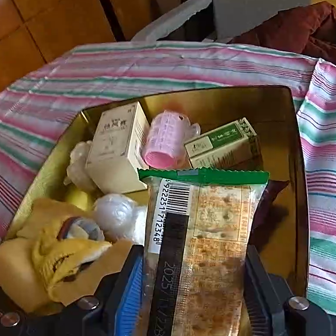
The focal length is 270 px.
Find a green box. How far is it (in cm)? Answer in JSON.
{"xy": [225, 144], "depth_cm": 25.7}
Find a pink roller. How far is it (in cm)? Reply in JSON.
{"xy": [165, 137], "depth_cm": 28.6}
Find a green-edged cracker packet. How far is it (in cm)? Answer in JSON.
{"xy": [198, 268], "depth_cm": 10.6}
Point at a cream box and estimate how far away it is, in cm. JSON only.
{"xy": [115, 146], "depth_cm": 26.7}
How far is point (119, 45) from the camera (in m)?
0.620
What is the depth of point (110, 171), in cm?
26.3
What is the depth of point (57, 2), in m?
0.796
